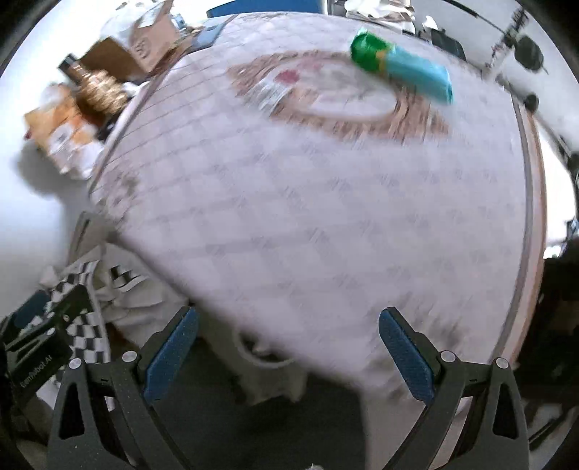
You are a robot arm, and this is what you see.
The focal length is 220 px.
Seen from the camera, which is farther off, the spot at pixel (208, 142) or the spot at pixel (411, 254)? spot at pixel (208, 142)
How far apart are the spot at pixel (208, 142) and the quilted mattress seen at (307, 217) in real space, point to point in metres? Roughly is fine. 0.19
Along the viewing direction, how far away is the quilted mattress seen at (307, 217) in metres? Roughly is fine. 0.25
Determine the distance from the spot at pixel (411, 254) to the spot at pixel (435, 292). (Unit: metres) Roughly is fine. 0.05
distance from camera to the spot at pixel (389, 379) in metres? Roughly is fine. 0.21
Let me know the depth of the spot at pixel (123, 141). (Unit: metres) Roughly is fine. 0.34
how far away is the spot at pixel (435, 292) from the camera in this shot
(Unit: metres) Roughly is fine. 0.21
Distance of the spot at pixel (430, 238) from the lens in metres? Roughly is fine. 0.22
